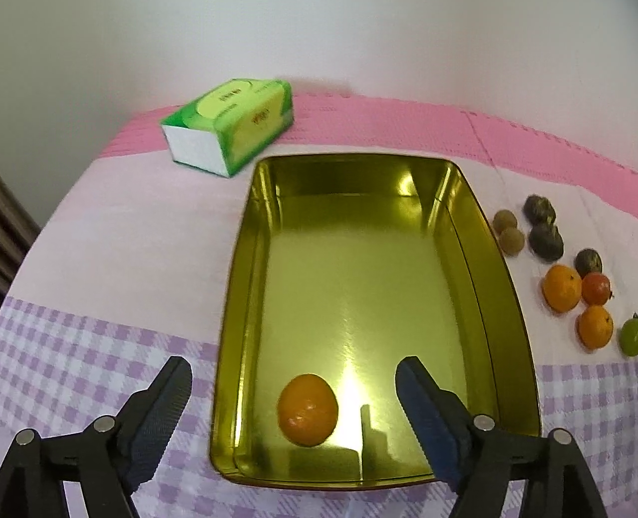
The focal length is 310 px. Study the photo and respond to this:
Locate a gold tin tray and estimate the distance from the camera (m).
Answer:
(456,218), 0.252 m

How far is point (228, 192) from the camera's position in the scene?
292 mm

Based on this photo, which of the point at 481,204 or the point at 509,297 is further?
the point at 481,204

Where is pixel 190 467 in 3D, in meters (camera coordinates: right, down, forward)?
(-0.077, 0.129, 0.146)

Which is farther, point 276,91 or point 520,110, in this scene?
point 520,110

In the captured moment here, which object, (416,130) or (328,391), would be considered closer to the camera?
(328,391)

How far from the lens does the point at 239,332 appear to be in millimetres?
183

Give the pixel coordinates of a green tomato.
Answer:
[634,336]

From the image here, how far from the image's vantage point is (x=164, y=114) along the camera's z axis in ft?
1.404

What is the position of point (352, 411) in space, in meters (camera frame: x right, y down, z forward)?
(0.022, 0.093, 0.171)

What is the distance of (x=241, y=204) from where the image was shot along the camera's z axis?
0.280 metres

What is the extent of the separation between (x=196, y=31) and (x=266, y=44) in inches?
4.38

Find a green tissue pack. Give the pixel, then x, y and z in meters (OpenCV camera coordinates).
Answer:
[229,125], at (-0.084, -0.132, 0.270)

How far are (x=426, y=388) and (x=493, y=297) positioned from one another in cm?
13.4

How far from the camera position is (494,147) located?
1.142 feet

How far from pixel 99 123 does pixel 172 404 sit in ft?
2.086

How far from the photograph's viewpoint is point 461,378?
18.0cm

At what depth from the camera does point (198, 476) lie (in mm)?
143

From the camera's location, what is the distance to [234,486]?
141 mm

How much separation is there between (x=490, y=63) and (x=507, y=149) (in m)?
0.141
